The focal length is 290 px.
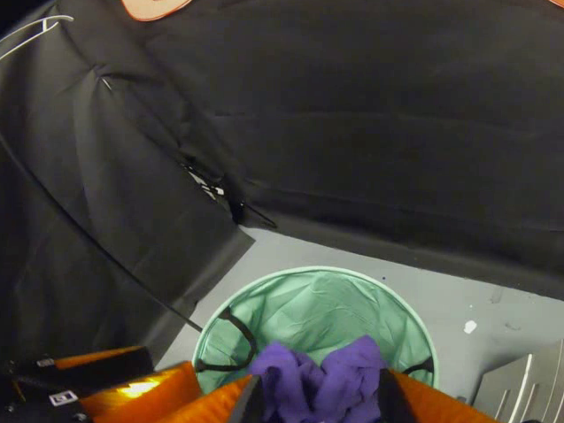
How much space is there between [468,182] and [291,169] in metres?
0.509

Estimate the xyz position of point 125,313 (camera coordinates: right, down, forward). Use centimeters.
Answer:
(-59.5, 39.3, 87.5)

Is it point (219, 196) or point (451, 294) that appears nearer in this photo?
point (451, 294)

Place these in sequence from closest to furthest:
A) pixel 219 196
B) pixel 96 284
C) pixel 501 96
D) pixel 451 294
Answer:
pixel 501 96, pixel 451 294, pixel 96 284, pixel 219 196

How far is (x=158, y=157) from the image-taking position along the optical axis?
0.919 meters

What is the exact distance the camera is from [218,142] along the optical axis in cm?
93.1

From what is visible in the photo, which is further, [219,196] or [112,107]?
[219,196]

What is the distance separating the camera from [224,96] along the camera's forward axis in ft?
2.464

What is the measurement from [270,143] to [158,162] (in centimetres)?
40.8

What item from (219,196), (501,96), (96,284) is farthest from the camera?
(219,196)

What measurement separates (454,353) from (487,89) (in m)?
0.732

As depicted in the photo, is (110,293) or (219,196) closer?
(110,293)

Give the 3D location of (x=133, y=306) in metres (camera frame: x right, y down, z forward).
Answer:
(-0.561, 0.366, 0.891)

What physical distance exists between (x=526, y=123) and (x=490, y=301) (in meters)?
0.581

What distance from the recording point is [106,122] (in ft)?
2.564

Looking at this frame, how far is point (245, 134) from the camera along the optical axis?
2.744 ft

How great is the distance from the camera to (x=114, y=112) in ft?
2.591

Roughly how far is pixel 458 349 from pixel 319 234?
25.17 inches

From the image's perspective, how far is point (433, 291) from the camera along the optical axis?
2.390 ft

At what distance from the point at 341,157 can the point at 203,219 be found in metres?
0.580

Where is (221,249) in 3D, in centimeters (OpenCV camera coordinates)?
(-24.0, 16.3, 109.9)

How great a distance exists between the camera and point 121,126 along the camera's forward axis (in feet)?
2.691

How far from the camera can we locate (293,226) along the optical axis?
3.550 feet
